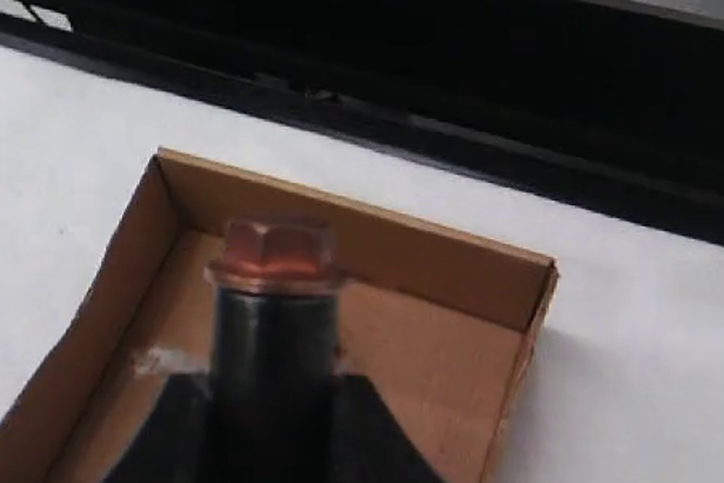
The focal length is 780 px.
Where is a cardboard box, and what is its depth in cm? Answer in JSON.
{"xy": [440, 304], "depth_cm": 29.5}
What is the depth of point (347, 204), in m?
0.267
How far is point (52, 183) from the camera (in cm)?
34.3
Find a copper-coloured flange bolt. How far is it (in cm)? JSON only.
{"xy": [273, 255], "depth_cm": 10.4}
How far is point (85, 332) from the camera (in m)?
0.281
